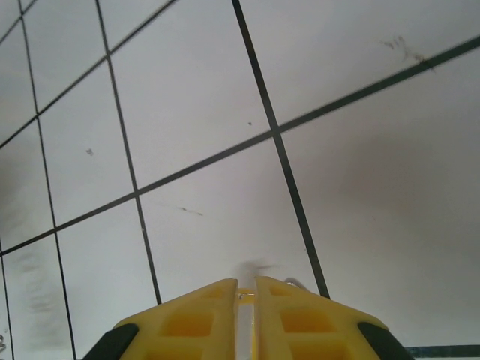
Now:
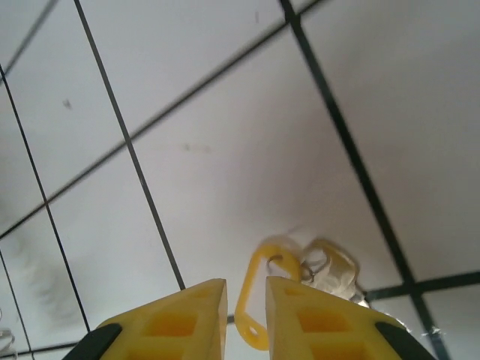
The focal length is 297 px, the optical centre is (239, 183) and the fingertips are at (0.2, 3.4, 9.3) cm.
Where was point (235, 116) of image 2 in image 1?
[225, 192]
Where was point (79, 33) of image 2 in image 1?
[108, 97]
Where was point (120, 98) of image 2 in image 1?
[135, 158]
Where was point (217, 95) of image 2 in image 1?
[214, 173]
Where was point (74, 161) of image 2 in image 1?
[87, 200]
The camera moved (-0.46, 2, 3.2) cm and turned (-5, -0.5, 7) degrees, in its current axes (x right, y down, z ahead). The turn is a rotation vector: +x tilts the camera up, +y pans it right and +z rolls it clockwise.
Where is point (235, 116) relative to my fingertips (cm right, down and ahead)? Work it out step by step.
Same point in image 1: (225, 192)
Lens distortion: small
Without the rotation = (225, 192) rotated by (5, 0.5, -7) degrees = (227, 168)
Parallax in y = 168 − 116 = 52 px
Pixels from centre = 168 − 183 = -15 px
Depth = (focal length × move down − pixels from centre × move ahead) ÷ parallax = (297 × 2 − (-15) × 3.2) ÷ 52 = (594 − (-48)) ÷ 52 = 642 ÷ 52 = 12.3 cm
Right of the camera = (x − centre x) × depth ÷ focal length = (235 − 239) × 12.3 ÷ 297 = -0.2 cm
Down from the camera = (y − centre y) × depth ÷ focal length = (116 − 183) × 12.3 ÷ 297 = -2.8 cm
From the fingertips = (right, down, depth) − fingertips = (-0.2, -2.8, 12.3) − (0.2, 3.4, 9.3) = (-0.4, -6.2, 3.0) cm
If I closed now, would that point be between the fingertips? no
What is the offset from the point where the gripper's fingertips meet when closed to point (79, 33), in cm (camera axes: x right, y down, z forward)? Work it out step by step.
Same point in image 1: (108, 97)
Lens distortion: small
Without the rotation = (108, 97) rotated by (5, 0.5, -7) degrees = (96, 86)
Parallax in y = 86 − 33 = 53 px
Pixels from centre = 86 − 183 = -97 px
Depth = (focal length × move down − pixels from centre × move ahead) ÷ parallax = (297 × 2 − (-97) × 3.2) ÷ 53 = (594 − (-310.4)) ÷ 53 = 904.4 ÷ 53 = 17.1 cm
Right of the camera ≈ -9.4 cm
Down from the camera ≈ -8.7 cm
From the fingertips = (right, down, depth) − fingertips = (-9.4, -8.7, 17.1) − (0.2, 3.4, 9.3) = (-9.6, -12.1, 7.8) cm
If I closed now, would that point be between the fingertips? no
